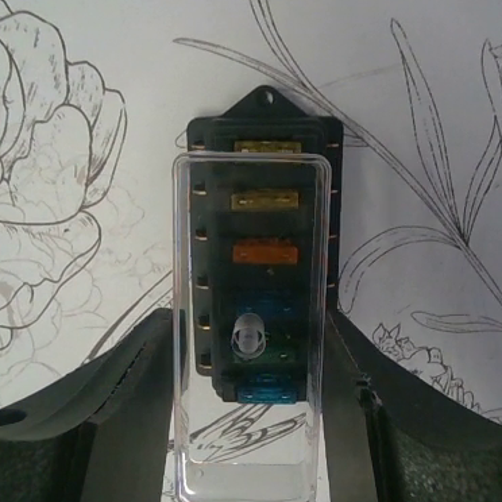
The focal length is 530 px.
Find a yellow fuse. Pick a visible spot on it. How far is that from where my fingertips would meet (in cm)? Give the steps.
Where the fingertips would meet: pixel (233, 322), depth ≈ 14.9 cm
Yellow fuse: pixel (259, 200), depth ≈ 14.6 cm
Ahead = object depth − fingertip depth = 14.6 − 14.9 = -0.3 cm
Right of the fingertips ≈ 0.7 cm
Down from the fingertips ≈ -3.4 cm
Distance = √(ahead² + right² + down²) = √((-0.3)² + 0.7² + (-3.4)²) = 3.5 cm
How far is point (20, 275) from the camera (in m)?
0.199
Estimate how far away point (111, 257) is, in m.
0.197
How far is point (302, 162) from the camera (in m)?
0.144
